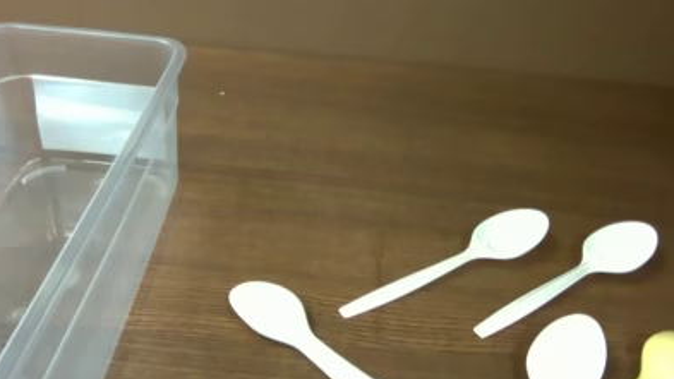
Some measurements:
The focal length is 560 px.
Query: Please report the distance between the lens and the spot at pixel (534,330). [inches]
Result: ~12.8 in.
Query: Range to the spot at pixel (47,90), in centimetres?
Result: ~36.9 cm.
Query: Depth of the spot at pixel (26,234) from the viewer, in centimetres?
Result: ~33.6 cm.
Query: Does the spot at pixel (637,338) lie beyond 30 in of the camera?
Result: Nope.
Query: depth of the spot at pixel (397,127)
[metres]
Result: ~0.501 m.
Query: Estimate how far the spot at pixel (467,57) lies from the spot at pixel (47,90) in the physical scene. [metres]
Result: ~0.428 m.
